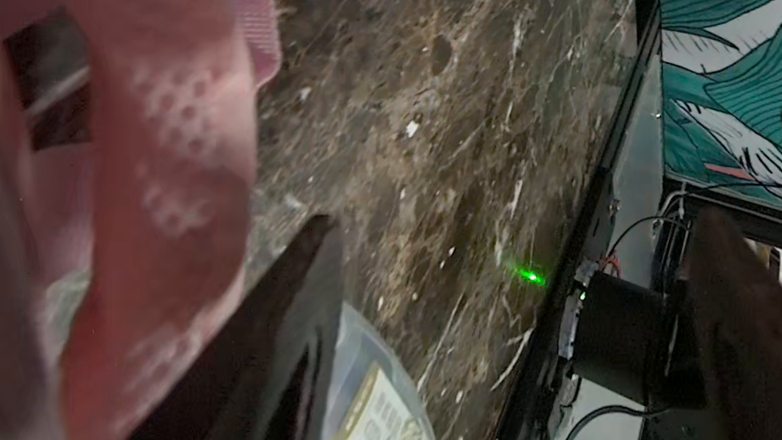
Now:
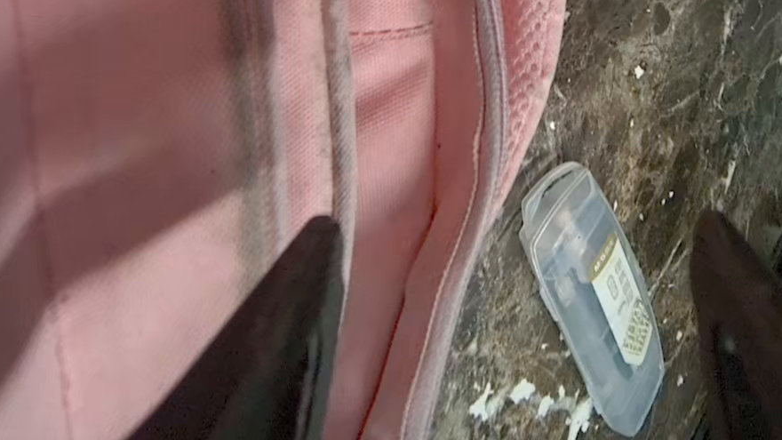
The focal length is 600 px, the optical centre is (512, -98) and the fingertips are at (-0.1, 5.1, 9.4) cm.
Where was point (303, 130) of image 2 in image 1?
out of view
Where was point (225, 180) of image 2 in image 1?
out of view
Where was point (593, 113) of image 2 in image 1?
[348, 205]
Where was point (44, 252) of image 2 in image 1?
out of view
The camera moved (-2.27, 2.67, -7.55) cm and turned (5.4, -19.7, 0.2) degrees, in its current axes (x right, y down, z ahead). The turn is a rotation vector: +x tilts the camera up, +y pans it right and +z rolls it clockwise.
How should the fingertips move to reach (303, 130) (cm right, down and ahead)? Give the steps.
In image 1: out of view, so can't triangulate
Depth: about 12.3 cm
Right of the camera: about -4.3 cm
Down from the camera: about 4.4 cm
From the fingertips = (right, down, depth) - fingertips = (-4.3, 4.4, 12.3) - (-0.1, 5.1, 9.4) = (-4.2, -0.7, 2.9) cm
Between the fingers? no
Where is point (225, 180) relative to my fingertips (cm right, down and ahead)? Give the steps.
In image 1: out of view, so can't triangulate
Depth: about 10.4 cm
Right of the camera: about -5.0 cm
Down from the camera: about 4.5 cm
From the fingertips = (right, down, depth) - fingertips = (-5.0, 4.5, 10.4) - (-0.1, 5.1, 9.4) = (-4.9, -0.6, 1.0) cm
Between the fingers? maybe
